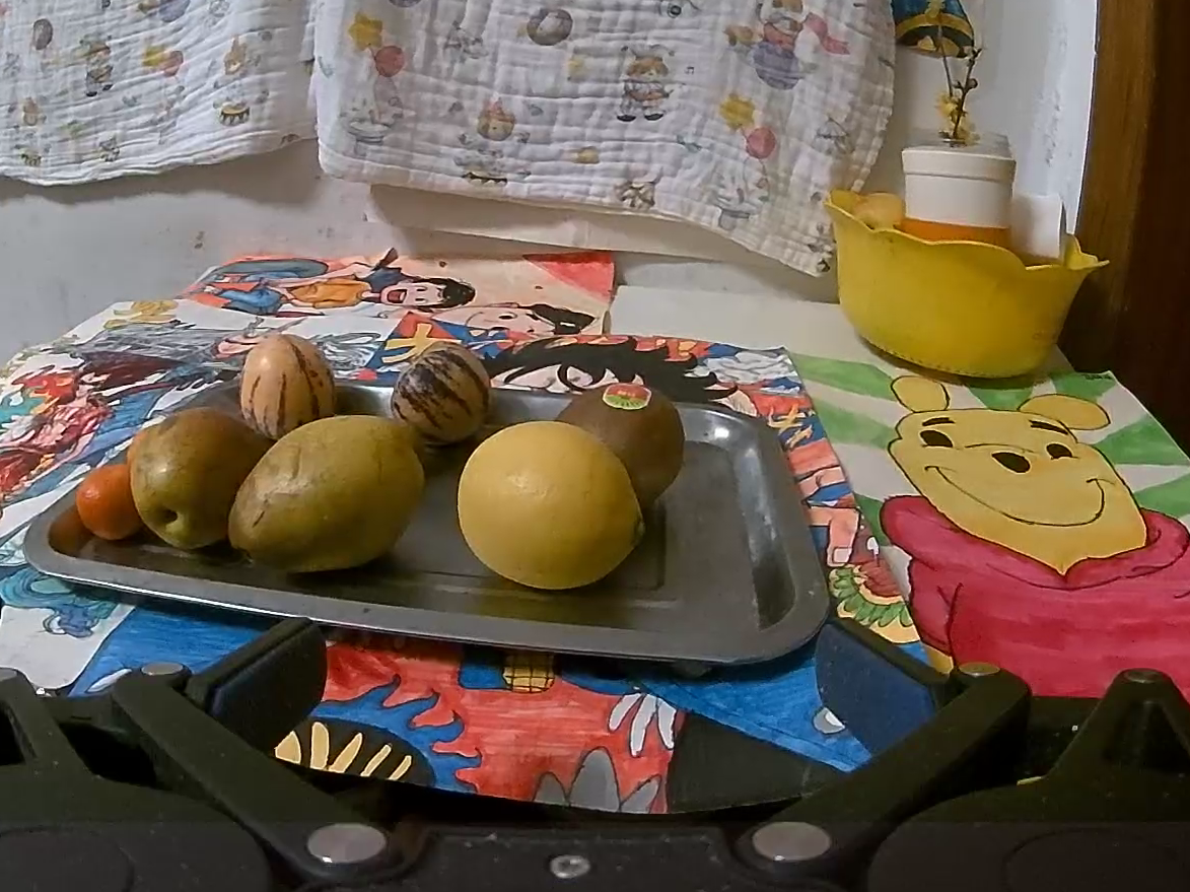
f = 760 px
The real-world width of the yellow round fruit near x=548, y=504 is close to 2.3 inches.
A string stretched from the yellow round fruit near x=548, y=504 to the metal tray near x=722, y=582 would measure 2.9 inches.
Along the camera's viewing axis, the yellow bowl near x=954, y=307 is 16.9 inches out.
